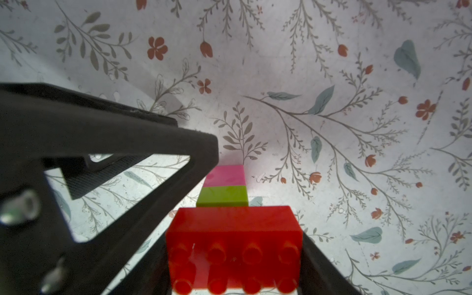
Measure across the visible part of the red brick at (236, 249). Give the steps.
True span: about 5.8 cm
Edges: (168, 251), (301, 249)
Span in the image = sqrt((301 - 168)^2 + (251 - 249)^2) = 133 px
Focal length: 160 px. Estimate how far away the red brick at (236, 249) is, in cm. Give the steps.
Depth = focal length * true span / span in the image = 160 * 5.8 / 133 = 7.0 cm
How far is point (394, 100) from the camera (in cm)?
14.5
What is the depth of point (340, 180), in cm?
16.0
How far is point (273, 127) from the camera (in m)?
0.15
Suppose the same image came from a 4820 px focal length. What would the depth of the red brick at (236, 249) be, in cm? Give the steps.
Depth = focal length * true span / span in the image = 4820 * 5.8 / 133 = 210.2 cm
